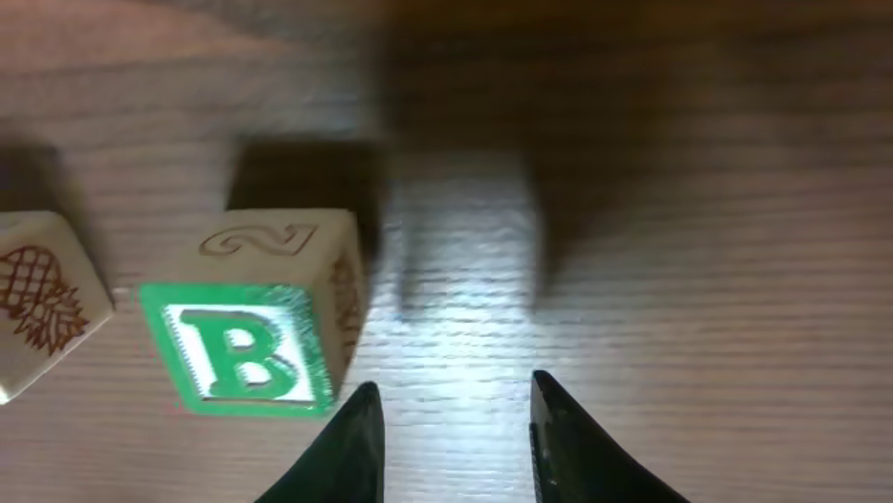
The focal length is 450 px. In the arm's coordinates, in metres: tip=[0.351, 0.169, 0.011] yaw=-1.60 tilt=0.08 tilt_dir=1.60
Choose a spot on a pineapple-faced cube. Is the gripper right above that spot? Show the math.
Pineapple-faced cube: pixel (42, 315)
Where the gripper would land: (448, 353)
Gap right in the picture ~ -0.087 m
Gap up in the picture ~ 0.018 m
Picture right, in the arm's axes = (cos(yaw), sin(yaw)) = (cos(-1.60), sin(-1.60)) = (-0.029, -1.000)
Picture up, in the arm's axes = (-sin(yaw), cos(yaw)) = (1.000, -0.029)
Move = gap right * picture right + gap up * picture up = -0.087 * (-0.029, -1.000) + 0.018 * (1.000, -0.029) = (0.021, 0.086) m
New position = tip + move = (0.351, 0.169) + (0.021, 0.086) = (0.372, 0.255) m
Distance to move = sqrt(0.021**2 + 0.086**2) = 0.089 m
Lined up (within 0.02 m)? 0.089 >= 0.02, so no
